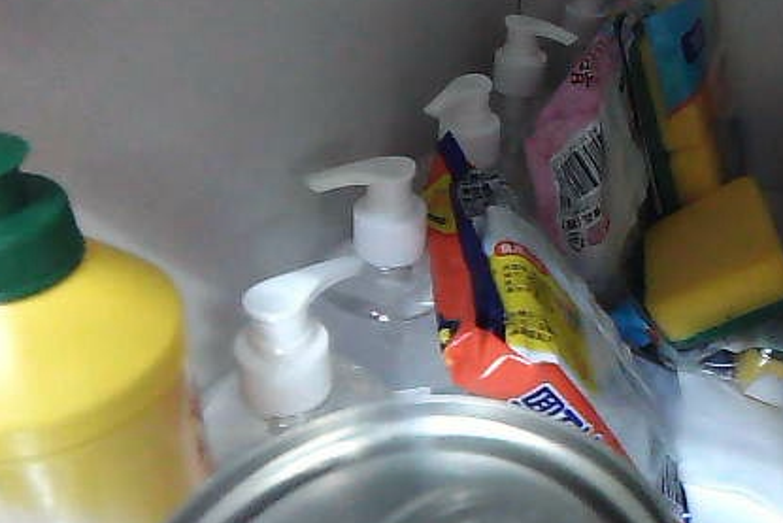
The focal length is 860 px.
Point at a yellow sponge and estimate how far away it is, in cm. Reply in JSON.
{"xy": [717, 267], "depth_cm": 42.6}
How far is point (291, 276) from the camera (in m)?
0.270
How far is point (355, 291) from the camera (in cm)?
34.2
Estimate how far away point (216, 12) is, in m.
0.276
